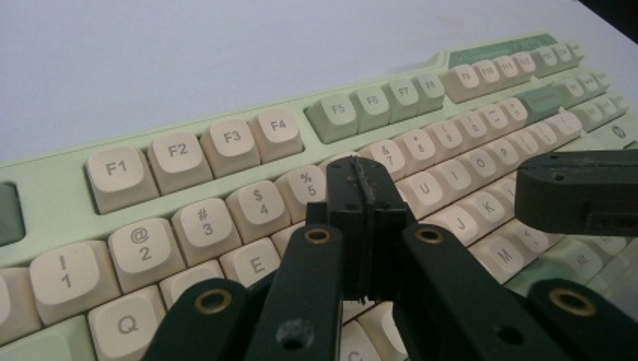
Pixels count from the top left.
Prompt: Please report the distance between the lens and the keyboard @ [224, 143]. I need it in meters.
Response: Somewhere near 0.115 m.

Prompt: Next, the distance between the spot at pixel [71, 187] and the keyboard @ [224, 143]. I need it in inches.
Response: Around 1.9 in.

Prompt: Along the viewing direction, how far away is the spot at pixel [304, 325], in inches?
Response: It's 2.0 in away.

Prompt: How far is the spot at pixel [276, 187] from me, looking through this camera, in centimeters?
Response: Approximately 11.3 cm.

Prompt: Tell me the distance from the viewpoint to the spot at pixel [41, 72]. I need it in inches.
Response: Looks like 6.2 in.

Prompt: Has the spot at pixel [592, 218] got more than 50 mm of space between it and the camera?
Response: yes

